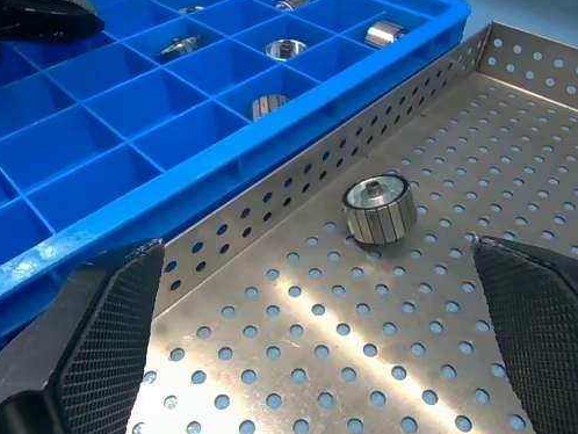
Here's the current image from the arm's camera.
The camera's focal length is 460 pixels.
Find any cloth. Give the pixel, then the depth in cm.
This photo doesn't show any cloth.
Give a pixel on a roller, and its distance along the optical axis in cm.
(378, 208), 23.6 centimeters
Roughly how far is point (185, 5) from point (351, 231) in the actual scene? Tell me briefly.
Looks like 28.6 centimeters.
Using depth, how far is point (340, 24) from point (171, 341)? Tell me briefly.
I'd say 30.2 centimeters.
